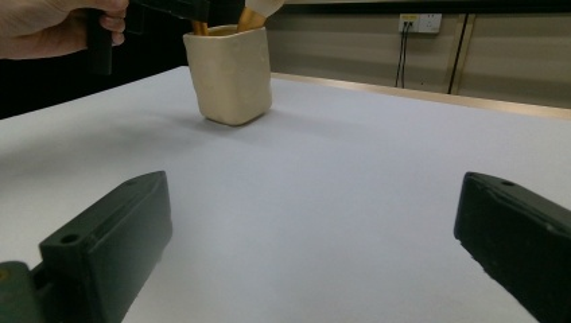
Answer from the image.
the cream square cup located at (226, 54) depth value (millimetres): 319
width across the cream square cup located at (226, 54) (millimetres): 97
